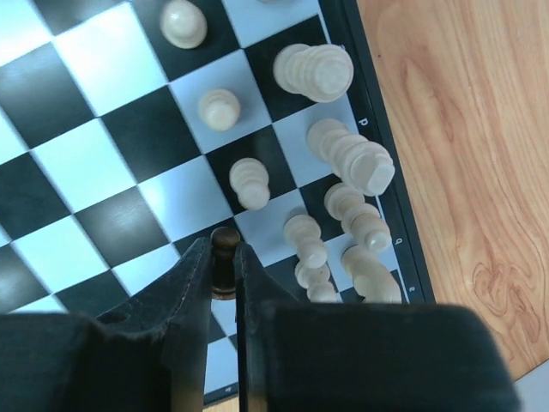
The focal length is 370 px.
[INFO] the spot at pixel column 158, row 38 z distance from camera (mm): 134
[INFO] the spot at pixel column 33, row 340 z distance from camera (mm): 30
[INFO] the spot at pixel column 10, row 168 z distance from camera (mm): 142
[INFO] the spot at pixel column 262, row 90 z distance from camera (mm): 148
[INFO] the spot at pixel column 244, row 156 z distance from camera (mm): 157
